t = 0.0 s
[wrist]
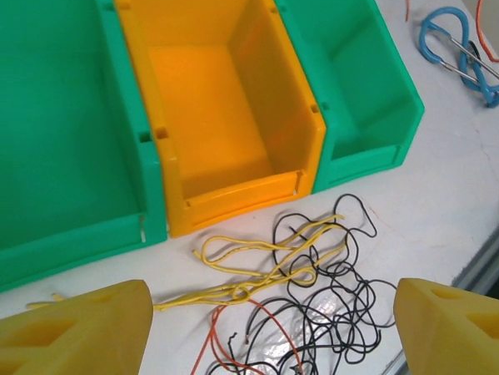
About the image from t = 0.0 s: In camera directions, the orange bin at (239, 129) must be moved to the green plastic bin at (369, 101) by 5.0 in to the right, 1.2 in up and 1.1 in forward.
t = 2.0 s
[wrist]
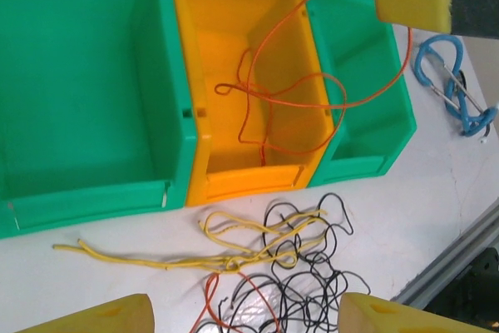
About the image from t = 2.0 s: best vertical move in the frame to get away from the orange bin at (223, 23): down
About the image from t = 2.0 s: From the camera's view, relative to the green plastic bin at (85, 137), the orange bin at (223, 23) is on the right.
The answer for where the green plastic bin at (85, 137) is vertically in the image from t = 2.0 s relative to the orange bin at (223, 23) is down.
